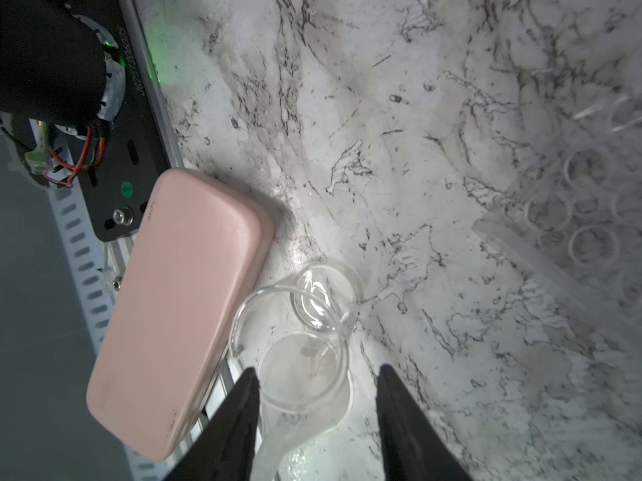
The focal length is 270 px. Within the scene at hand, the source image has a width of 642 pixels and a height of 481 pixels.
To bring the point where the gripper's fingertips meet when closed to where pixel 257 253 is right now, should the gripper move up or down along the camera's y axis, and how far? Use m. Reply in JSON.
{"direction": "up", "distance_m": 0.041}

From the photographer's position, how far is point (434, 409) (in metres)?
0.155

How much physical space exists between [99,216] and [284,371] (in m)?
0.165

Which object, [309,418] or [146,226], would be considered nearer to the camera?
[146,226]

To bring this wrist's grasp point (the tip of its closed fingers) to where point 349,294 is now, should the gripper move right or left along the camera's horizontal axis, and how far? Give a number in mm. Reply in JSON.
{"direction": "right", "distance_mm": 20}

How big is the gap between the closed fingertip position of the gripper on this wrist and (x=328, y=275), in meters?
0.071

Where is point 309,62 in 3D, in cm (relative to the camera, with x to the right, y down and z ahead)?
(-0.7, -9.4, 14.9)

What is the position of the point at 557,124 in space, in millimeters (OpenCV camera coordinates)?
(108, -50, 126)

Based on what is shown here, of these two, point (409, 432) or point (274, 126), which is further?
point (274, 126)

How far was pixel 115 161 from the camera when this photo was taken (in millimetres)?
177

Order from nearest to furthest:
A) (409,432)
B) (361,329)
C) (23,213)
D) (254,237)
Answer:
(409,432) < (254,237) < (361,329) < (23,213)

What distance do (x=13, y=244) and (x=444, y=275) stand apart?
0.342 metres

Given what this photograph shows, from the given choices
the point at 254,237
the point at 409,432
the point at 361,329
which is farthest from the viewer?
the point at 361,329

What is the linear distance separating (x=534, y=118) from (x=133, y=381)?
25.3 centimetres

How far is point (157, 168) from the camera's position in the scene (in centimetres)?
17.1

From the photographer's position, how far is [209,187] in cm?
14.0

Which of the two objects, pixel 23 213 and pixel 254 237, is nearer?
pixel 254 237

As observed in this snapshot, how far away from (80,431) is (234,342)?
0.183m

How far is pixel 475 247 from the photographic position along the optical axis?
0.140 metres

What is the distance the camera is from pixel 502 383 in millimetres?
145

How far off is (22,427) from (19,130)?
0.251 m

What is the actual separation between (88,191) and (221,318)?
0.140m

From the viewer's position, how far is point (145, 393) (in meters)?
0.160

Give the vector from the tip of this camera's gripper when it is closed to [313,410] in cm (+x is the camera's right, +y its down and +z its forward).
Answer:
(-0.1, 5.2, 7.6)

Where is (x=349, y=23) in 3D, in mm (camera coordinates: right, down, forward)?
(15, -109, 142)

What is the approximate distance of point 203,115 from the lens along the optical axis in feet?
0.554

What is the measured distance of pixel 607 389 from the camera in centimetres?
13.4
